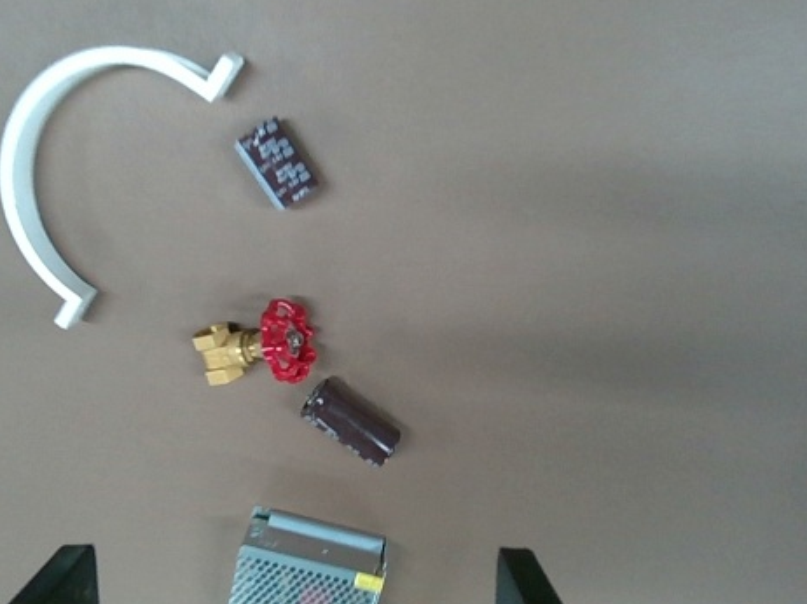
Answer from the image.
Let's figure out how wide the dark brown electrolytic capacitor seen at 336,407 is. Reply in plain English.
=> Around 3.2 centimetres across.
The length of the dark brown electrolytic capacitor seen at 336,407 is what? Reply in plain English.
=> It's 6.4 centimetres long.
